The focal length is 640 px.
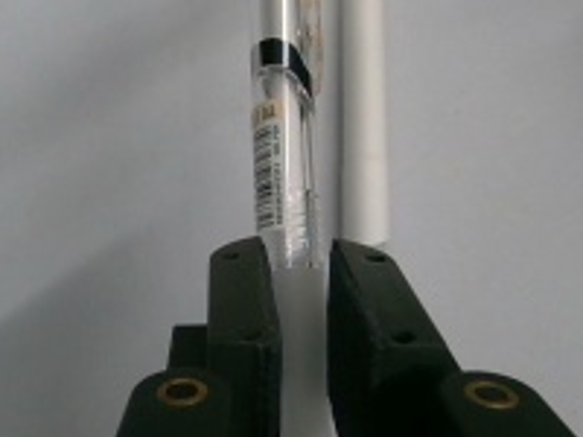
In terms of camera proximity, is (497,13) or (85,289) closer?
(85,289)

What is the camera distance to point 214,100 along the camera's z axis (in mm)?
181

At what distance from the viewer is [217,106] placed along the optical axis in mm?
181

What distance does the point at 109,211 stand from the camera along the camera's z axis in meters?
0.16

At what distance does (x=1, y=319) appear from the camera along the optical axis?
0.14m

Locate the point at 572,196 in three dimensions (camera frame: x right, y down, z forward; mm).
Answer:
(91, -7, 213)

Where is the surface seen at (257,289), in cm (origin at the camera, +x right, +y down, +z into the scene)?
(-0.5, 1.0, 8.4)

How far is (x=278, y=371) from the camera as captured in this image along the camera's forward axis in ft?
0.25

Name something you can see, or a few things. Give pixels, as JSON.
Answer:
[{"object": "clear pen", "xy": [284, 179]}]

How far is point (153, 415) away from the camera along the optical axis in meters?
0.06

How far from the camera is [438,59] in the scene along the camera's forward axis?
0.705 ft

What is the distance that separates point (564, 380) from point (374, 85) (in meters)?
0.10

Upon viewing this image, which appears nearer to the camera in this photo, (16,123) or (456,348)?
(16,123)

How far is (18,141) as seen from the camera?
0.16 metres

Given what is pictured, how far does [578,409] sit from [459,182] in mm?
75

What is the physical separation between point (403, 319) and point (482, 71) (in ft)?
0.53

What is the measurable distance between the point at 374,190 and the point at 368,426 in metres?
0.10

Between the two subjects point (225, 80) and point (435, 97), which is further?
point (435, 97)
